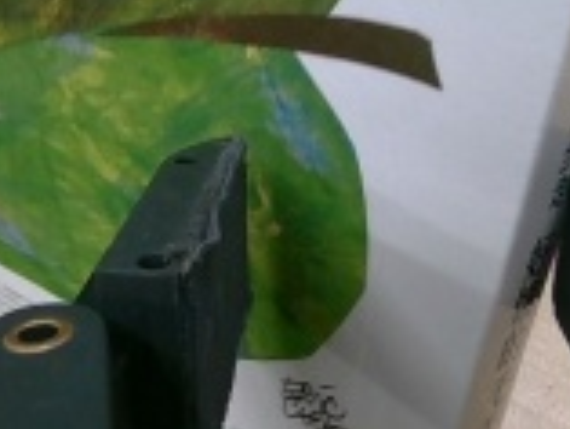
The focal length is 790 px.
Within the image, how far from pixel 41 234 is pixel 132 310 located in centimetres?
7.5

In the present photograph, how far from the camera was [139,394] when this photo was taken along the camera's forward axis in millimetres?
73

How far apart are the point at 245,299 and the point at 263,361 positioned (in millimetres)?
15

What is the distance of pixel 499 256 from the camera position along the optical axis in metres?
0.08

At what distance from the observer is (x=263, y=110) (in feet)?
0.32

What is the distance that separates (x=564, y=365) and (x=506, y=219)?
0.277 feet

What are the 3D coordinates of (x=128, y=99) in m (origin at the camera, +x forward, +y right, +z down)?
(0.110, -0.021, -0.016)

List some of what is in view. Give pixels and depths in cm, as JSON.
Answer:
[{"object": "book", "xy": [397, 270], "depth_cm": 9.2}]

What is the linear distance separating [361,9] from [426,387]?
1.75 inches

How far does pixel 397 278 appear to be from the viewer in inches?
3.62

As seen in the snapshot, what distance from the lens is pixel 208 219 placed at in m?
0.08

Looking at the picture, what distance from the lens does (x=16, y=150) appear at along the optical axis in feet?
0.45

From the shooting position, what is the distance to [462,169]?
83 millimetres

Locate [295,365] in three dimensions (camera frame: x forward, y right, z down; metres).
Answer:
(0.103, 0.002, 0.019)

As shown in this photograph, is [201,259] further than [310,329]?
No

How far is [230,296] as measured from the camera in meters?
0.09

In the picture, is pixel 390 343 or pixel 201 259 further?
pixel 390 343
